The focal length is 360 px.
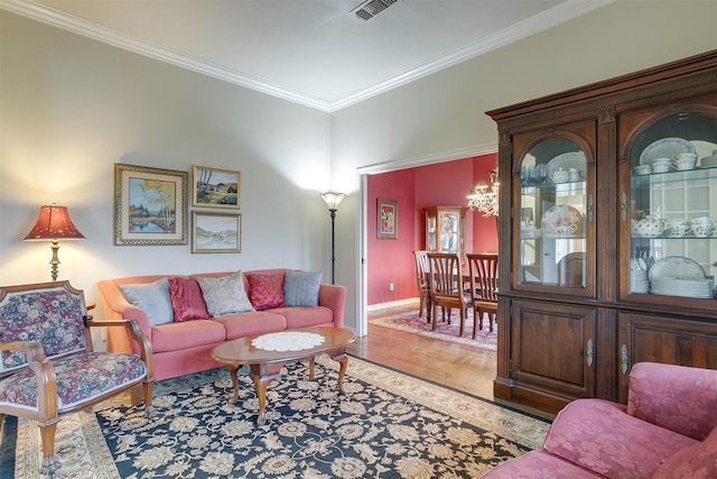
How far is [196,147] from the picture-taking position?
4.08 m

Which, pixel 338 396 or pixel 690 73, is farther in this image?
pixel 338 396

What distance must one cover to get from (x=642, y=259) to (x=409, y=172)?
5.09m

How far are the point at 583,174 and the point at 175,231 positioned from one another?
381cm

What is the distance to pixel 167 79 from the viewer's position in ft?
12.6

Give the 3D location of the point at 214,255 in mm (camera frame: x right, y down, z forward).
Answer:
(-1670, 182, 4199)

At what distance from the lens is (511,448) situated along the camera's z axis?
6.95 feet

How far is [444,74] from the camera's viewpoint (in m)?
3.93

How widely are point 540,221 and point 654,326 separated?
3.18 ft

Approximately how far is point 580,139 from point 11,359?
13.1 ft

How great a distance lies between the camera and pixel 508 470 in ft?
3.88

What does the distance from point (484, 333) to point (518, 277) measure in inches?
92.6

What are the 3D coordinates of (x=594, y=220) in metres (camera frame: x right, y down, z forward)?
(1.56, -0.13, 2.39)

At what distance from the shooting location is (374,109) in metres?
4.67

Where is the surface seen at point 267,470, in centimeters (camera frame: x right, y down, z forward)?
(-49, 123, 192)

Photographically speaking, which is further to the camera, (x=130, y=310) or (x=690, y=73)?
(x=130, y=310)

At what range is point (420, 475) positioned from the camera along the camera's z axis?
1878mm

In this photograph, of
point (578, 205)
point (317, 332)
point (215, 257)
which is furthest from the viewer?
point (215, 257)

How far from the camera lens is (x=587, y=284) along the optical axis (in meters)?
2.42

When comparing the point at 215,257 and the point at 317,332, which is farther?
the point at 215,257

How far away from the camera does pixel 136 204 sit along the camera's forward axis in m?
3.64

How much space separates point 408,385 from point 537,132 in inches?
88.4

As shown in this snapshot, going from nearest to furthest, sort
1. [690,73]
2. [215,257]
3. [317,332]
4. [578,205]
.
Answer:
1. [690,73]
2. [578,205]
3. [317,332]
4. [215,257]
